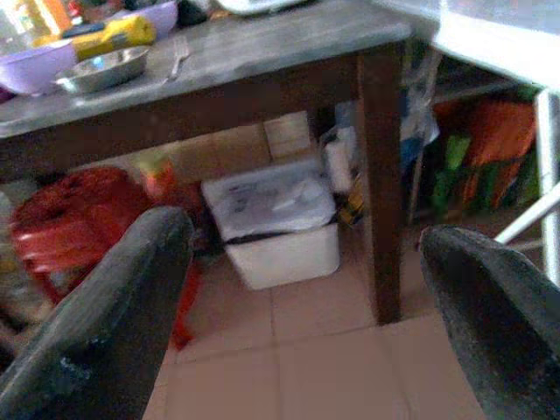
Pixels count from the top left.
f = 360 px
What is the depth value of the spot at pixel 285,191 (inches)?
about 39 inches
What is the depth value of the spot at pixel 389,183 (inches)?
about 25 inches
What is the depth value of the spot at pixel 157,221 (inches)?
about 3 inches
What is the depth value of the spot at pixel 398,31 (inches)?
about 19 inches
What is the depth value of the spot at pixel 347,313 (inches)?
about 38 inches
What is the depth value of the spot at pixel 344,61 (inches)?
about 20 inches
